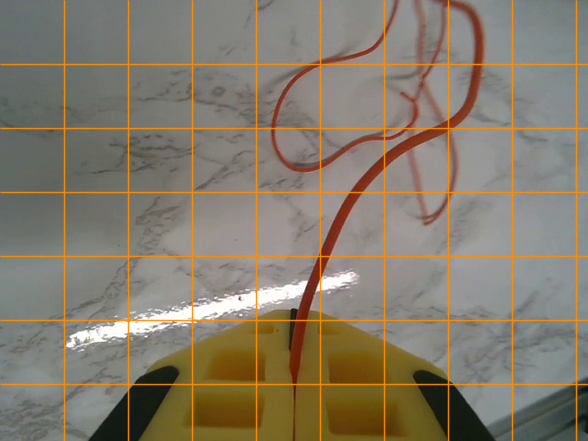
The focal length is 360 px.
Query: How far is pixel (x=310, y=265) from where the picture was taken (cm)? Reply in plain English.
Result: 18.0cm or so.
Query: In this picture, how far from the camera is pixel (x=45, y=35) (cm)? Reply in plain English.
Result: 12.2cm or so.
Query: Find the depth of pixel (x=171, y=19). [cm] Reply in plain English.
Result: 13.6cm or so.
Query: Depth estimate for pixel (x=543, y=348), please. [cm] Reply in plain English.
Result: About 27.7cm.
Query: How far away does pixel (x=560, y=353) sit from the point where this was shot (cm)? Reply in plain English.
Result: It's roughly 28.8cm from the lens.
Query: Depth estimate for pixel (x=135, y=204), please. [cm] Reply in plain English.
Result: It's 14.3cm away.
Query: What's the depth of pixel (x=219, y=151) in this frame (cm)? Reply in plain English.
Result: Estimated at 15.2cm.
